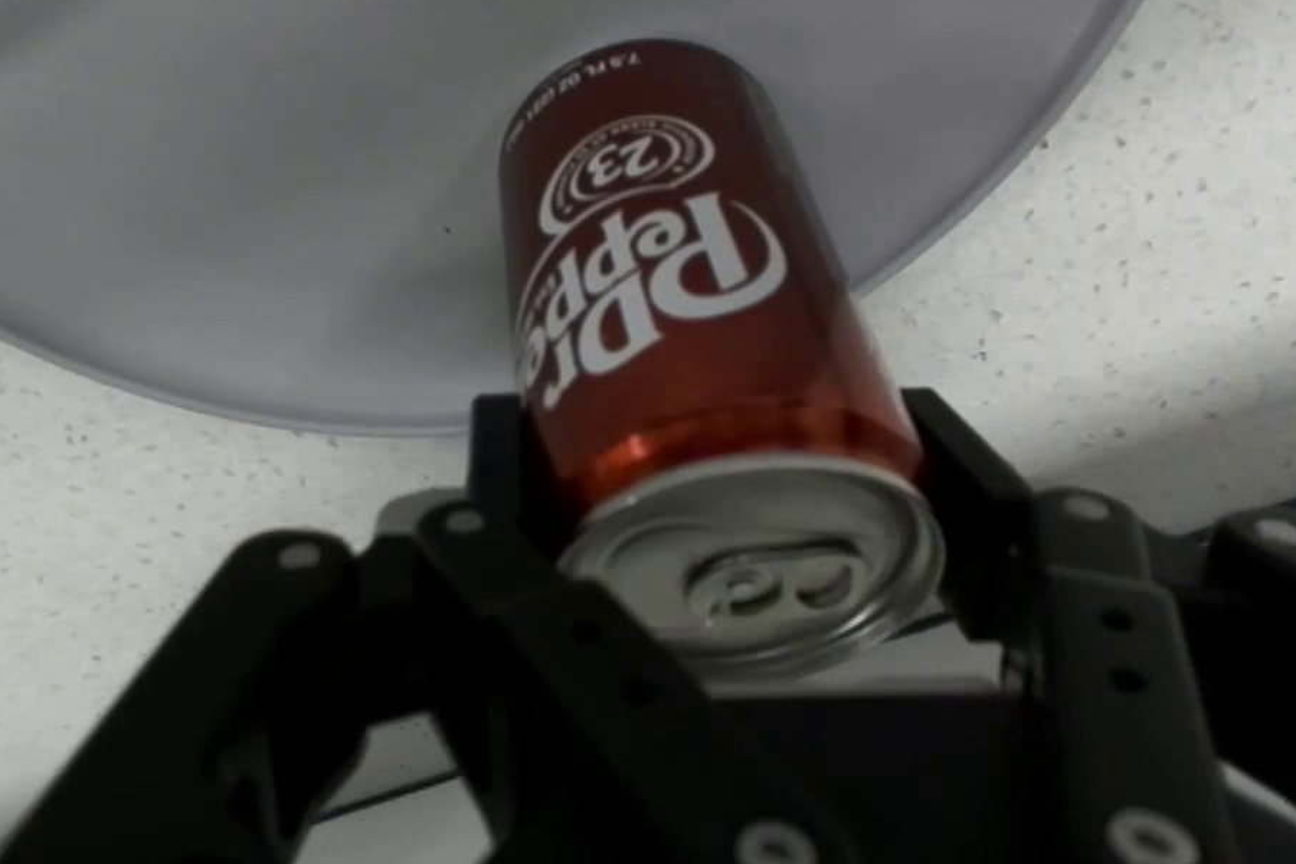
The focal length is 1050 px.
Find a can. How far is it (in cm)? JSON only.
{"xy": [717, 416], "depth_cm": 13.0}
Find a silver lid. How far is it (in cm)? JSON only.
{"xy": [769, 553], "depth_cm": 13.9}
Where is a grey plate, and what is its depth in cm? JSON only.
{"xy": [123, 66], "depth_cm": 20.0}
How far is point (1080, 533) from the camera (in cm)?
11.5
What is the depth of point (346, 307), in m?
0.240
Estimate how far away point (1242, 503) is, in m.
0.309
